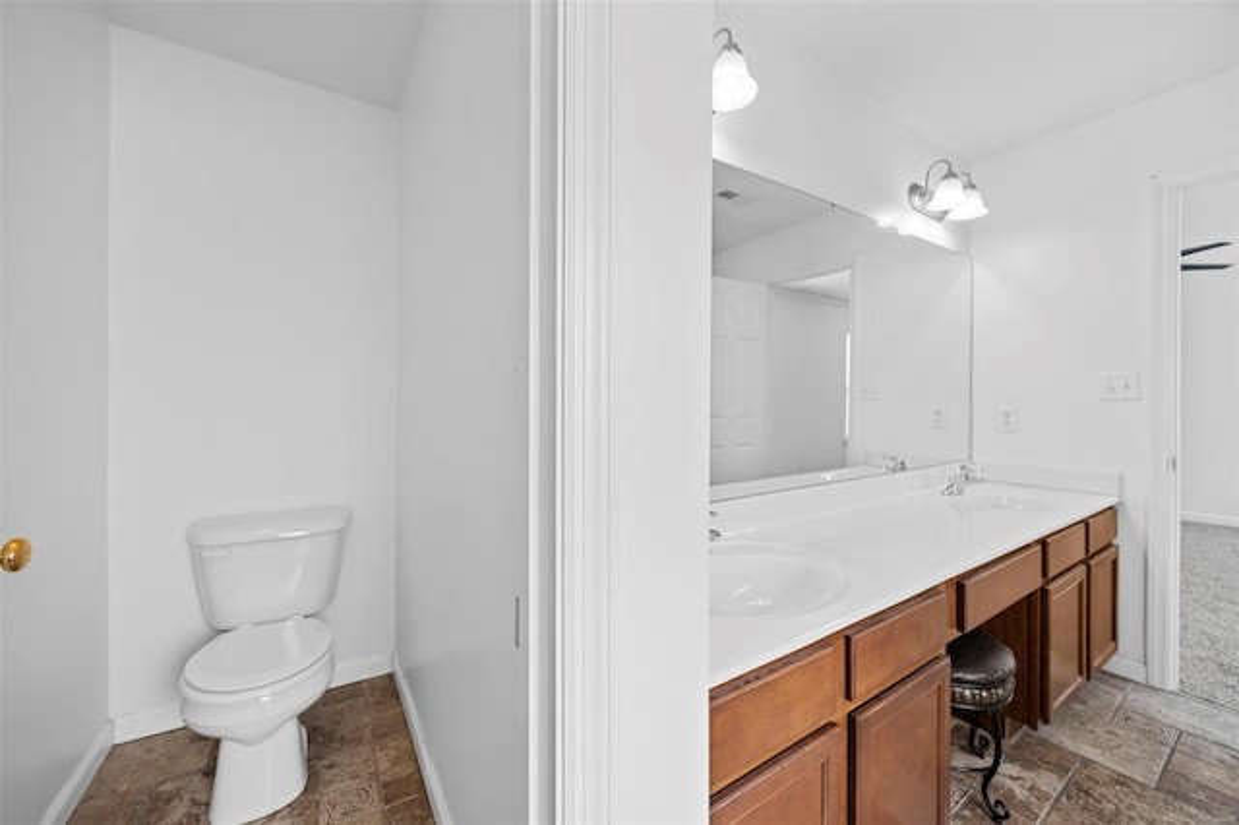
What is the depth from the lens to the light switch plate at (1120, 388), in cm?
214.3
